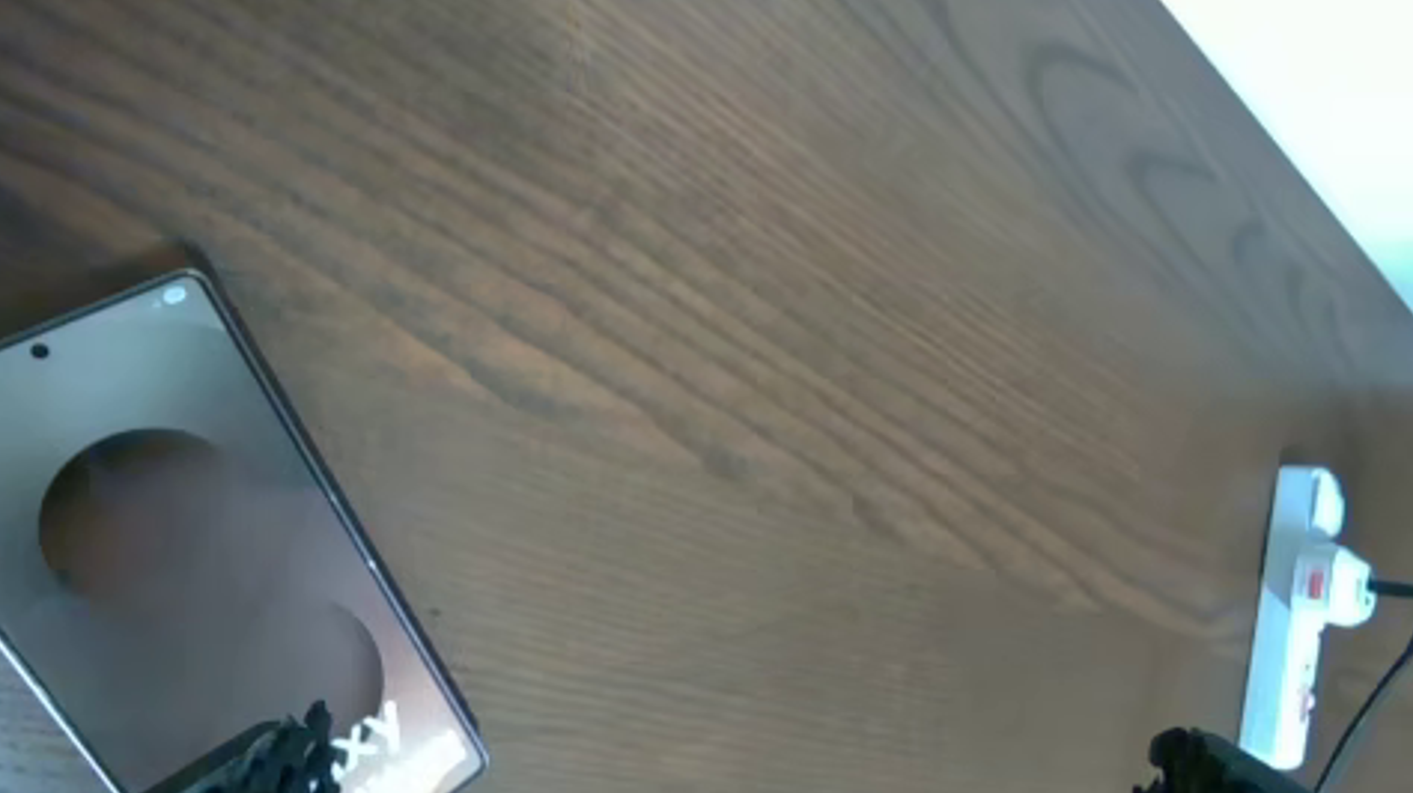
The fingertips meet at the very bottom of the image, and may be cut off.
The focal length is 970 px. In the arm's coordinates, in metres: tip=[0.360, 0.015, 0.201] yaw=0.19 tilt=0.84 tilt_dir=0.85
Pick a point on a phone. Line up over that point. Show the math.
Phone: at (132, 544)
Where the gripper would land: (236, 579)
Error right in the image ≈ -0.024 m
Error up in the image ≈ 0.010 m
Image right, in the arm's axes = (cos(yaw), sin(yaw)) = (cos(0.19), sin(0.19)) = (0.982, 0.189)
Image up, in the arm's axes = (-sin(yaw), cos(yaw)) = (-0.189, 0.982)
Move = error right × image right + error up × image up = -0.024 × (0.982, 0.189) + 0.010 × (-0.189, 0.982) = (-0.025, 0.005) m
Goal = tip + move = (0.360, 0.015) + (-0.025, 0.005) = (0.335, 0.020) m
Distance to move = √((-0.025)² + 0.005²) = 0.025 m
Lined up before the move (within 0.02 m)? 0.025 ≥ 0.02, so no
